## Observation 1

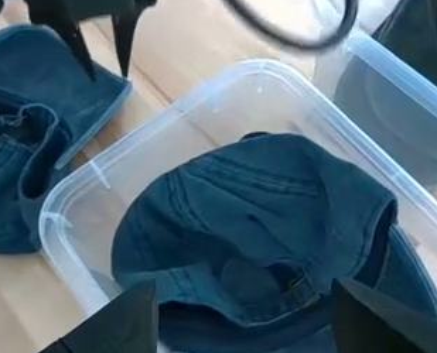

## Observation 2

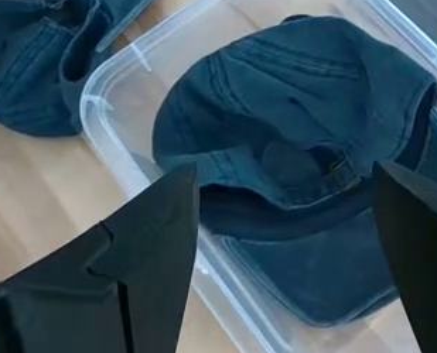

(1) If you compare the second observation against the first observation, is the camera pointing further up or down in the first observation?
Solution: up
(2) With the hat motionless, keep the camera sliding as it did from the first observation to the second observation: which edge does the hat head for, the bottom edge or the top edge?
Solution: the top edge
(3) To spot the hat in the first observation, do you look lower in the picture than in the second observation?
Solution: yes
